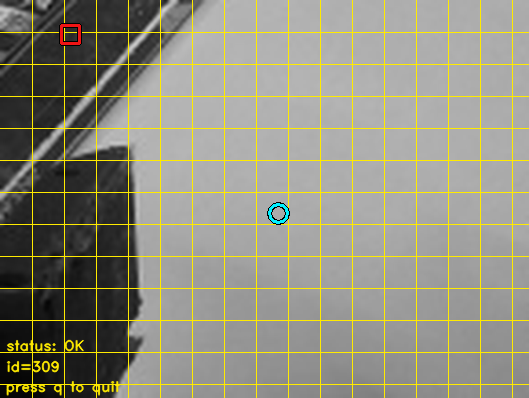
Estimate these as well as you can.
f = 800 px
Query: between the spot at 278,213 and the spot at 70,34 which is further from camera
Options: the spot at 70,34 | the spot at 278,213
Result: the spot at 70,34
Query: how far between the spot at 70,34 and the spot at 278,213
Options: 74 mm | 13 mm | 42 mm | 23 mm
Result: 74 mm
